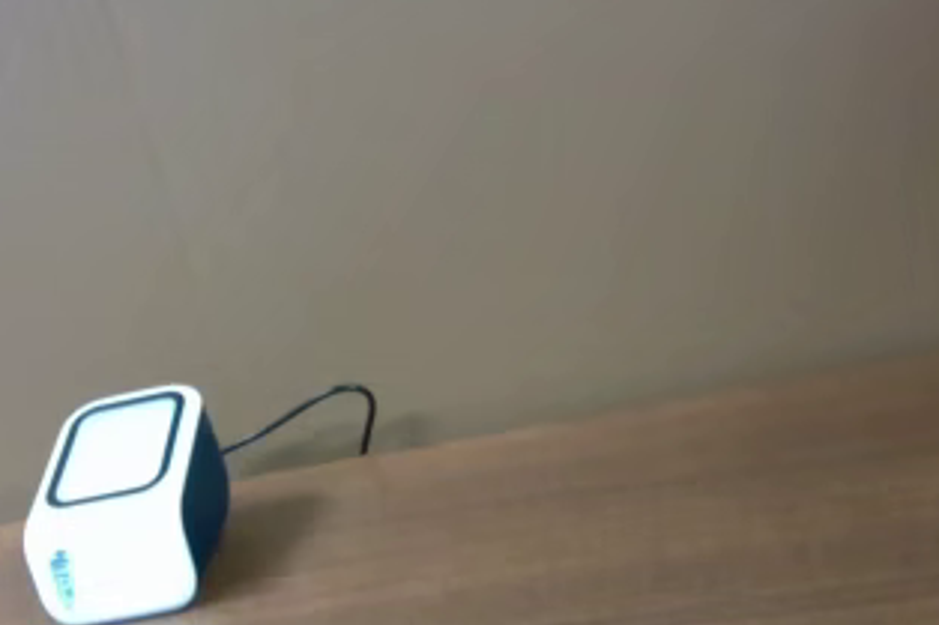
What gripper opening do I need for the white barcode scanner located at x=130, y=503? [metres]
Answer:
0.111 meters
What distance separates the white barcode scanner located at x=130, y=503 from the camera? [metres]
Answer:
0.507 meters
